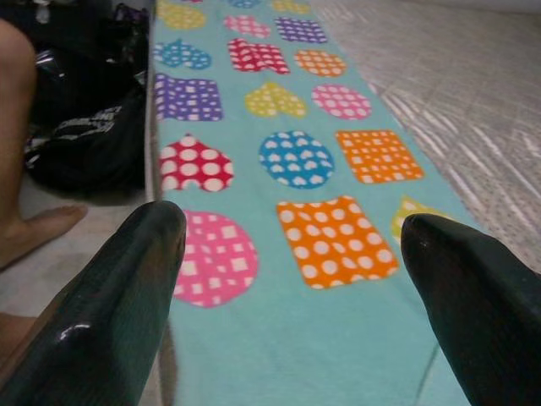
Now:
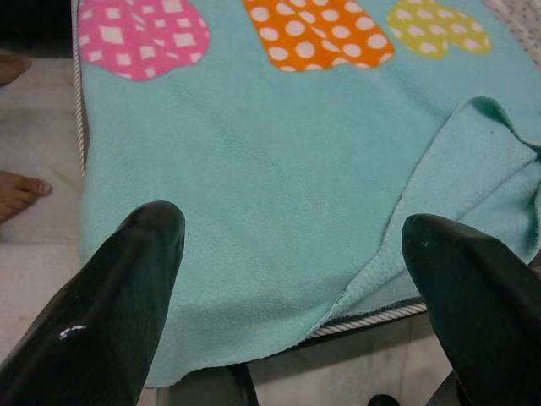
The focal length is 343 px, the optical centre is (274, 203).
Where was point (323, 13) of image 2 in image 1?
[341, 228]
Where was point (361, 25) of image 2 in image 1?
[371, 240]
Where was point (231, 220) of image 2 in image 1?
out of view
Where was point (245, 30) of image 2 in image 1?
[284, 250]
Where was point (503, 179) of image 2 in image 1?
hidden
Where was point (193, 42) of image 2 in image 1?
[246, 266]
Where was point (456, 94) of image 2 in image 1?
hidden
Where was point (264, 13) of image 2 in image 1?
[297, 234]
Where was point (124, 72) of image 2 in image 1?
[197, 300]
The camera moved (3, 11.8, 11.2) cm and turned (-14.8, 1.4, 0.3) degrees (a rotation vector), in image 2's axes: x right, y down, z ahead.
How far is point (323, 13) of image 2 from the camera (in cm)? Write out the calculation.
In image 1: (341, 228)
Lens distortion: small
Corrected for the turn = (341, 228) rotated by (14.8, -1.4, -0.3) degrees = (333, 138)
Shift in y = 138 - 13 = 125 px
Pixels from centre = 138 - 203 = -65 px
Depth = (focal length * move down - pixels from centre * move ahead) / shift = (343 * 11.8 - (-65) * 11.2) / 125 = (4047.4 - (-728)) / 125 = 4775.4 / 125 = 38.2 cm
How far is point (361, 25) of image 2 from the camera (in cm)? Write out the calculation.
In image 1: (371, 240)
Lens distortion: small
Corrected for the turn = (371, 240) rotated by (14.8, -1.4, -0.3) degrees = (362, 150)
Shift in y = 150 - 25 = 125 px
Pixels from centre = 150 - 203 = -53 px
Depth = (focal length * move down - pixels from centre * move ahead) / shift = (343 * 11.8 - (-53) * 11.2) / 125 = (4047.4 - (-593.6)) / 125 = 4641 / 125 = 37.1 cm
